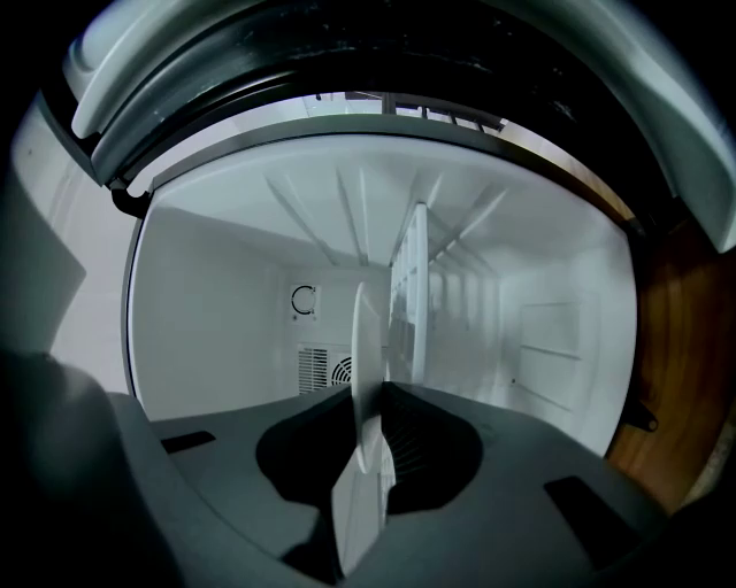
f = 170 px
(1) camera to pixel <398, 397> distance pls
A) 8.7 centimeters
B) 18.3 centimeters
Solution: A
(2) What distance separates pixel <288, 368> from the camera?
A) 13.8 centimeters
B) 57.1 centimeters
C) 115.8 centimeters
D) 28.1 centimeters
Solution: D
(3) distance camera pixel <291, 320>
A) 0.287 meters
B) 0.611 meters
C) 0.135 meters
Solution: A
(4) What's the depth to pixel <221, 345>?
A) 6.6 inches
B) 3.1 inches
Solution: A
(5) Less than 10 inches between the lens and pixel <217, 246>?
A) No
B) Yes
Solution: B
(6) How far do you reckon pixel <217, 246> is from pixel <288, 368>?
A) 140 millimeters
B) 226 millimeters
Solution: B
